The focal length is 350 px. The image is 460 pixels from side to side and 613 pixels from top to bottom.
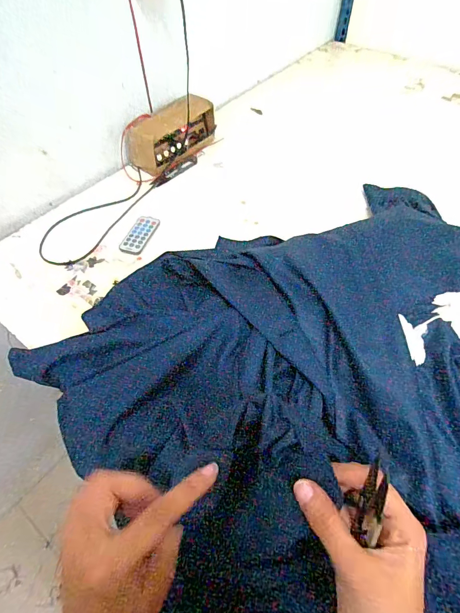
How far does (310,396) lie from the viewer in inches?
15.07

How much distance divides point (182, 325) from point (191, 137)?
1.534 ft

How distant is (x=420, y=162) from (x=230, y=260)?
0.514 m

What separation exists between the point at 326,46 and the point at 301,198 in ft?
2.201

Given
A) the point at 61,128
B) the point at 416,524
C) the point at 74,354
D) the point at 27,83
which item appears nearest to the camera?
the point at 416,524

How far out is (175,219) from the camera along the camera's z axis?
0.613 meters

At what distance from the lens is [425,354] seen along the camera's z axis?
37.5 cm

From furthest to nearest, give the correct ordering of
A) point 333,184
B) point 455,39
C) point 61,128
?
point 455,39 → point 333,184 → point 61,128

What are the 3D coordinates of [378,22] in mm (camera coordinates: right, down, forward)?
(609, -1170, 1451)

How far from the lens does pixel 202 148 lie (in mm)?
735

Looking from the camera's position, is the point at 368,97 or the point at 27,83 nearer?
the point at 27,83

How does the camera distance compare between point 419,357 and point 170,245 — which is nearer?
point 419,357

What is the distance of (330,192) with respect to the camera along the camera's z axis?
65.9cm

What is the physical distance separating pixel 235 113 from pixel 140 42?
258 millimetres

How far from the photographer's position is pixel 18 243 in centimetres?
57.8

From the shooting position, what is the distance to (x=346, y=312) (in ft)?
1.350

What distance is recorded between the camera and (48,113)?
57.1 cm

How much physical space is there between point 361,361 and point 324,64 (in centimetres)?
94.3

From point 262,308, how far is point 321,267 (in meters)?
0.099

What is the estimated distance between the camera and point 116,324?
0.469 m

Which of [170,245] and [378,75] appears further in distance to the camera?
[378,75]

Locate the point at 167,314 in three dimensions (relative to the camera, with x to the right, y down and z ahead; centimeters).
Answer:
(-8.2, 1.0, 46.2)

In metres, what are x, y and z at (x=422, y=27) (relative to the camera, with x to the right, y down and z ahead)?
(0.769, -1.117, 1.412)
